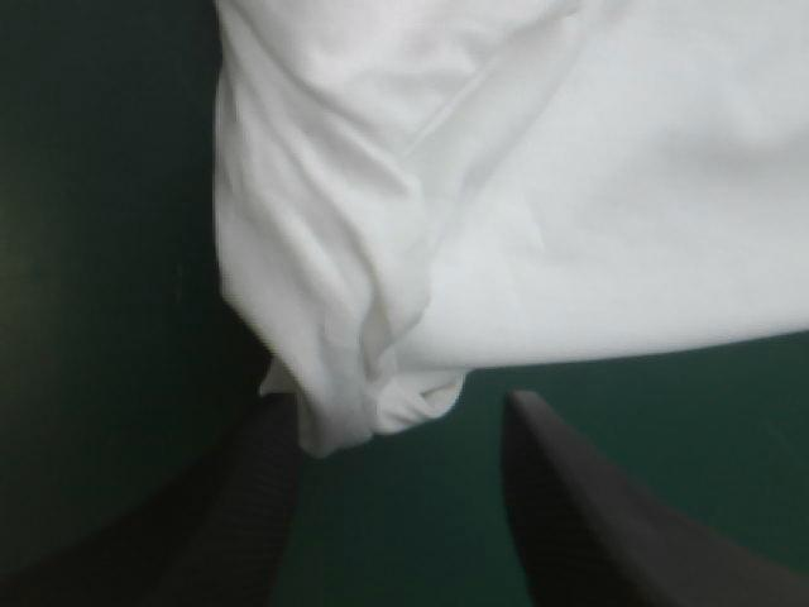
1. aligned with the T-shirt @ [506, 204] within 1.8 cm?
No.
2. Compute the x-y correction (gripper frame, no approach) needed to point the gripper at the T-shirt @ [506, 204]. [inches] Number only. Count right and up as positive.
[1.0, 1.3]
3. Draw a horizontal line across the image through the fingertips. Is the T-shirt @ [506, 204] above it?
Yes.
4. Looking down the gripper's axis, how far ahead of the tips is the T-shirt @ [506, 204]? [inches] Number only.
2.0
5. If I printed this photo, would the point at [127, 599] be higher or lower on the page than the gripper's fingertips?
Lower.
